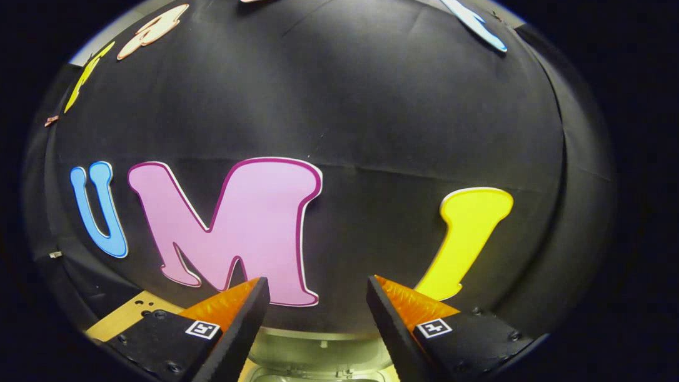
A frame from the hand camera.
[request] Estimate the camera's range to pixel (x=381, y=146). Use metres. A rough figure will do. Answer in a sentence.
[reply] From where the picture was taken, pixel (x=381, y=146) is about 0.23 metres away.
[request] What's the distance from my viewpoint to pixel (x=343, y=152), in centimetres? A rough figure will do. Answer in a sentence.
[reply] The camera sees pixel (x=343, y=152) at a depth of 23 centimetres.
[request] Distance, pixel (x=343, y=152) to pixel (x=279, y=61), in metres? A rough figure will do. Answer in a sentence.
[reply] distance from pixel (x=343, y=152) to pixel (x=279, y=61) is roughly 0.16 metres
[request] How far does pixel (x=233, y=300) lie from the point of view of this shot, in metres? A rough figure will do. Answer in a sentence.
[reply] Pixel (x=233, y=300) lies at roughly 0.09 metres from the camera.
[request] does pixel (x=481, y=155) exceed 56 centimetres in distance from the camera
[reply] No.
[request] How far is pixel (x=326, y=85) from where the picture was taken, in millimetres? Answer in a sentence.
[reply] The depth of pixel (x=326, y=85) is 210 millimetres.
